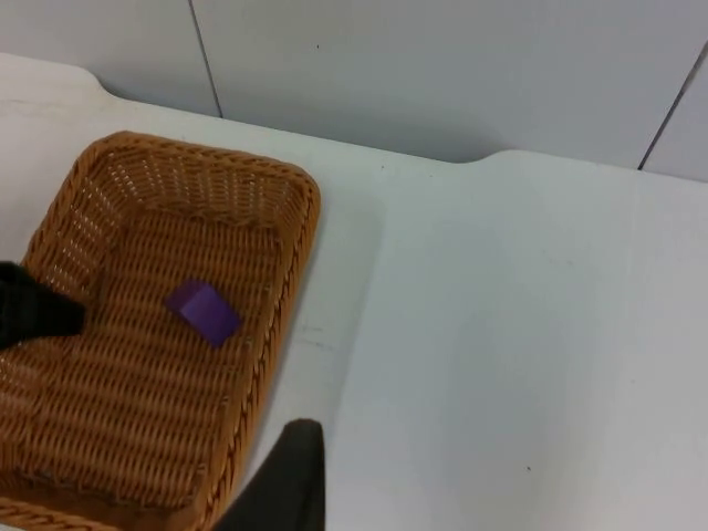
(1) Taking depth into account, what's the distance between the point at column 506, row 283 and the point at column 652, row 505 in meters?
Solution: 0.191 m
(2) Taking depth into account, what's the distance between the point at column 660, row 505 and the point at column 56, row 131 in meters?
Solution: 0.602 m
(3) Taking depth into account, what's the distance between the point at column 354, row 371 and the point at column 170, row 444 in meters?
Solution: 0.143 m
